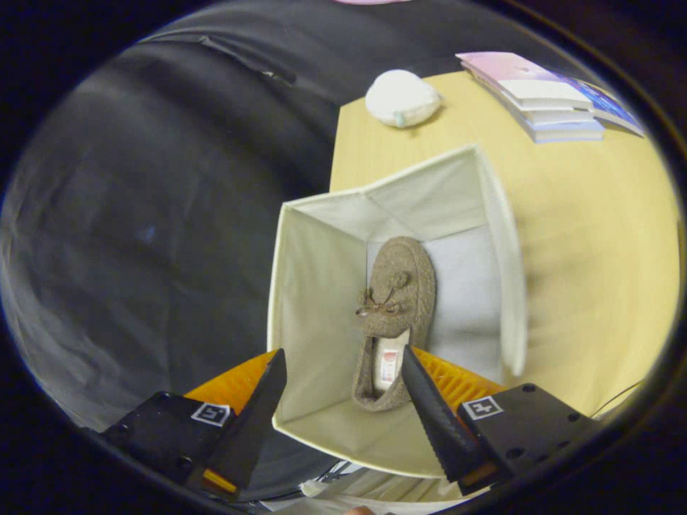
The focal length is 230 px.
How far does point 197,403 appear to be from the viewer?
0.06 meters

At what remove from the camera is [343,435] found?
155 millimetres

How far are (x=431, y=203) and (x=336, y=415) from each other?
271 millimetres

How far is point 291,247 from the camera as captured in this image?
8.55 inches

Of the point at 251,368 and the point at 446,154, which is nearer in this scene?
the point at 251,368

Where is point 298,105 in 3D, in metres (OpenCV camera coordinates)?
(-0.142, -0.550, 0.580)

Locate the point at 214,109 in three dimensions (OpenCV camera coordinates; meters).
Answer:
(-0.302, -0.403, 0.375)

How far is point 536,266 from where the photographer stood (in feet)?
0.70

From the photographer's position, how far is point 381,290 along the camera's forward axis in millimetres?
266

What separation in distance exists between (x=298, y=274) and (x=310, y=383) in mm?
133

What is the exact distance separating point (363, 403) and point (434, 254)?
0.22m

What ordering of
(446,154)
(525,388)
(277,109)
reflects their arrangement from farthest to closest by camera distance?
1. (277,109)
2. (446,154)
3. (525,388)

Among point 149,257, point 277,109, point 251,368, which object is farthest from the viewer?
point 277,109

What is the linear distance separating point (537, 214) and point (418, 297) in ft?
0.68

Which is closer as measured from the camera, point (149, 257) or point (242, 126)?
point (149, 257)

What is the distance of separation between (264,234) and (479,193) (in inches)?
16.28

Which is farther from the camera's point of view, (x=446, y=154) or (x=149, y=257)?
(x=149, y=257)

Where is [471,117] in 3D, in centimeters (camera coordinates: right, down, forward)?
(23.2, -29.8, 30.6)

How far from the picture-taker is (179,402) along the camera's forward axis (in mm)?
58

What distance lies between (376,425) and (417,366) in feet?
0.46

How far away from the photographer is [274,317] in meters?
0.19

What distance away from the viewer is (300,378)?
20.4 centimetres

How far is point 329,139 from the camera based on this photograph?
679 millimetres
